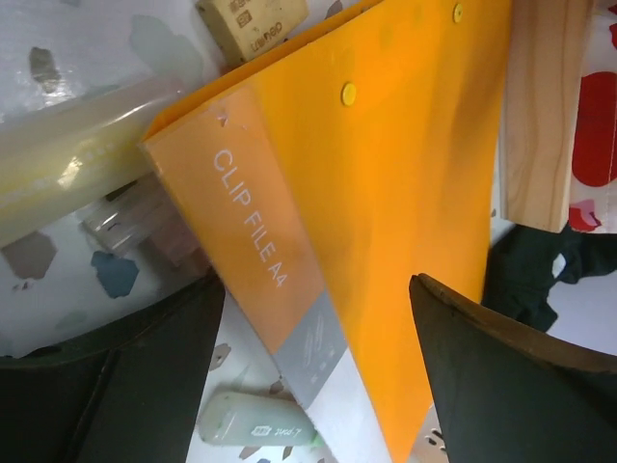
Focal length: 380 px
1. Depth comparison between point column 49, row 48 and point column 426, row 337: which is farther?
Point column 426, row 337.
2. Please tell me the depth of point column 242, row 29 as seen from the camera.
About 11.7 cm.
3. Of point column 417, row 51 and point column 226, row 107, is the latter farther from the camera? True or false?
False.
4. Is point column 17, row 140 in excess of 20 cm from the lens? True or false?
False.
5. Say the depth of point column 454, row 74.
About 19.4 cm.
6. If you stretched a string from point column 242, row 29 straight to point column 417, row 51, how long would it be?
About 8.0 cm.
